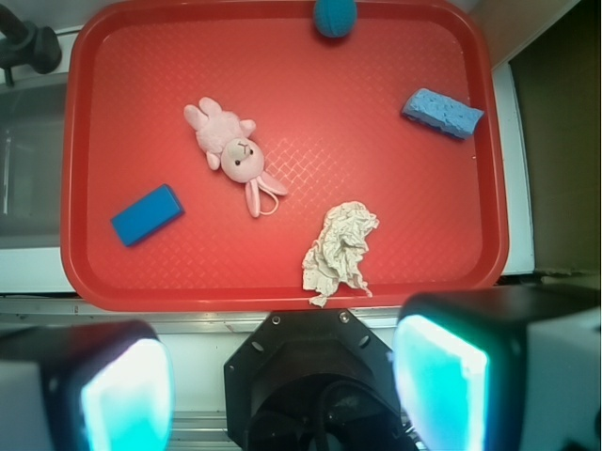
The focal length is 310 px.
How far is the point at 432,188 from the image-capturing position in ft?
0.931

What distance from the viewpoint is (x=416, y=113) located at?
0.274 metres

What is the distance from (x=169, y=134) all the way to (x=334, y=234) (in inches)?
6.91

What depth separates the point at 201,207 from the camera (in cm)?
27.9

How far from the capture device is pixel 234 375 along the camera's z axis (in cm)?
25.2

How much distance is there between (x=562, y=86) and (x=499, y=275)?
0.178 metres

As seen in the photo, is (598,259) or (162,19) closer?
(598,259)

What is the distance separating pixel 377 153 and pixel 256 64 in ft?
0.467

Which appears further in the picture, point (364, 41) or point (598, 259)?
point (364, 41)

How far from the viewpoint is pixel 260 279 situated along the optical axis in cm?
27.5

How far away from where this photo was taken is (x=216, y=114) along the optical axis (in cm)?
25.8

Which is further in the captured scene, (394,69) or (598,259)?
(394,69)

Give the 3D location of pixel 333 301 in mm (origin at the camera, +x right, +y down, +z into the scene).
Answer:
(40, 59, 258)

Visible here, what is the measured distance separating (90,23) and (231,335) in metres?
0.331

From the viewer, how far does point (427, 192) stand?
0.284 meters

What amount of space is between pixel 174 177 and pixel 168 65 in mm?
110

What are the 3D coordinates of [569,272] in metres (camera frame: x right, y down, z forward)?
(0.254, 0.037, 0.255)

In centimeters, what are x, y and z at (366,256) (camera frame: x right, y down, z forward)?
(7.2, 2.3, 27.7)

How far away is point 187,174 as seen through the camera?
0.921ft

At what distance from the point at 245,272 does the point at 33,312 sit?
0.208m

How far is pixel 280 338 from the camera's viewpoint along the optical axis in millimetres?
254
